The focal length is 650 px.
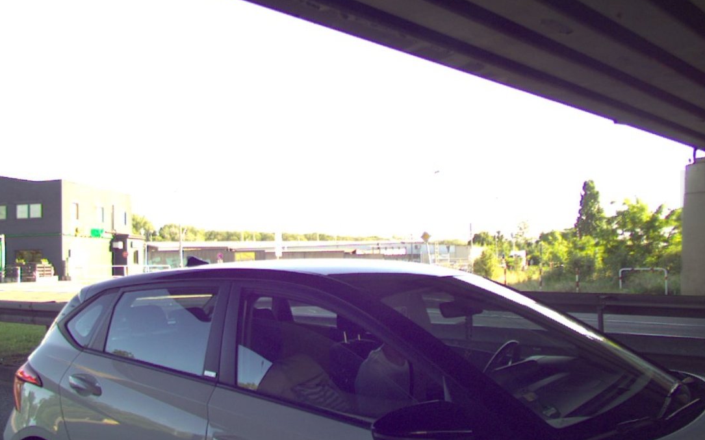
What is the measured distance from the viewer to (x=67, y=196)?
4659 centimetres

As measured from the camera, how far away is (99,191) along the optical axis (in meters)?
50.5

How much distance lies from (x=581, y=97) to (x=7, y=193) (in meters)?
43.9

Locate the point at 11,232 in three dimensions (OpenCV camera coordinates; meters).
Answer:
(-25.71, 0.87, 45.95)

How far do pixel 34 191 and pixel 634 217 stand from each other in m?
45.1

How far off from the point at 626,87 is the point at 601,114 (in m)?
2.40

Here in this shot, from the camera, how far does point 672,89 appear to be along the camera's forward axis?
50.2 feet

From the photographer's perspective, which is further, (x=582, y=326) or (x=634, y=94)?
(x=634, y=94)

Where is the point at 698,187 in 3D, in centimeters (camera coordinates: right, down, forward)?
(1125, -101, 2318)

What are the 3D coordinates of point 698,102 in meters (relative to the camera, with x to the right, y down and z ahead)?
(8.05, -2.66, 16.69)

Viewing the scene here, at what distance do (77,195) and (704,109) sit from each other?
1635 inches

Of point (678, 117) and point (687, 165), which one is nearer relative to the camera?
point (678, 117)

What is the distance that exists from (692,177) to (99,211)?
138ft

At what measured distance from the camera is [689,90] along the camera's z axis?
1541 centimetres

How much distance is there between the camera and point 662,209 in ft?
171

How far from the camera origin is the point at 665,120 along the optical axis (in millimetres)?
20193

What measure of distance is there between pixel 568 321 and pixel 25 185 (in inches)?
1980

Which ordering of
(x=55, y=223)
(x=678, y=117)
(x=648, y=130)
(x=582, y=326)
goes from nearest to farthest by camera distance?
(x=582, y=326)
(x=678, y=117)
(x=648, y=130)
(x=55, y=223)

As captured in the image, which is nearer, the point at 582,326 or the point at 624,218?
the point at 582,326

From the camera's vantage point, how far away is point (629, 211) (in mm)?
52434

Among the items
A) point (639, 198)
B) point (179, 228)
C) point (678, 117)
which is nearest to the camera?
point (678, 117)

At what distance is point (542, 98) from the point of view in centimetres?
1545

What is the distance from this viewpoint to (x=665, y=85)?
1493 cm
